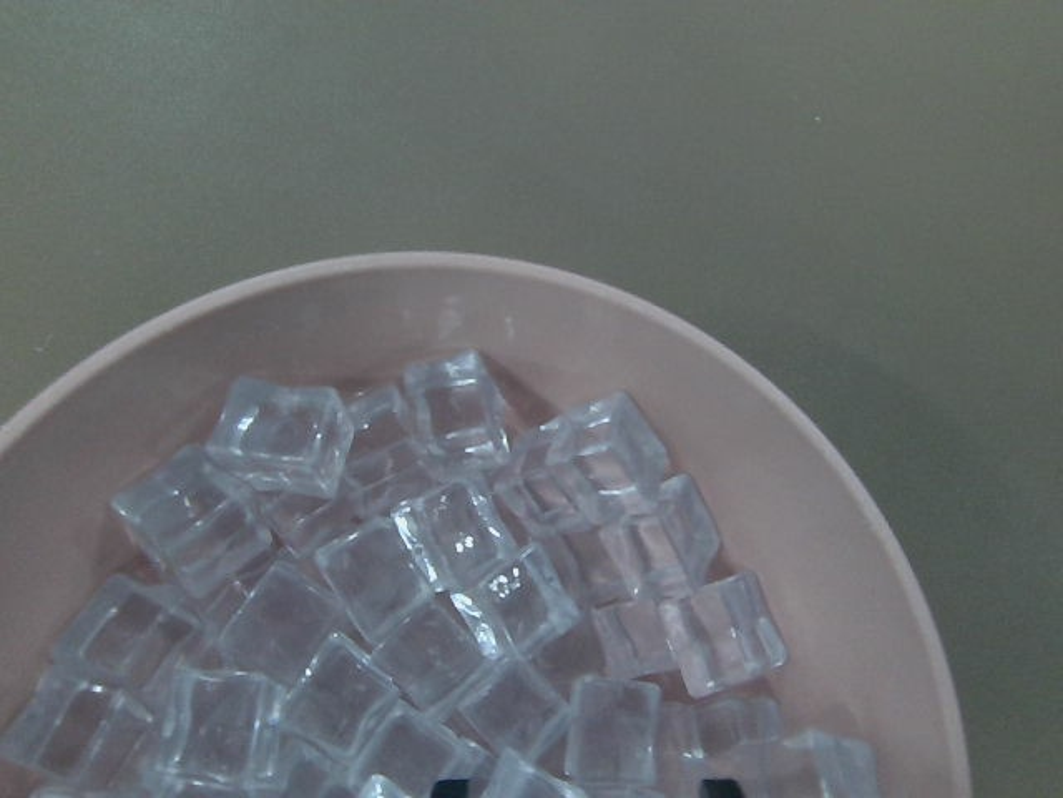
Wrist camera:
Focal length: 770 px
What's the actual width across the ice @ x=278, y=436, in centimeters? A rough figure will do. Roughly 3 centimeters
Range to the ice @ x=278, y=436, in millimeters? Roughly 171 millimeters
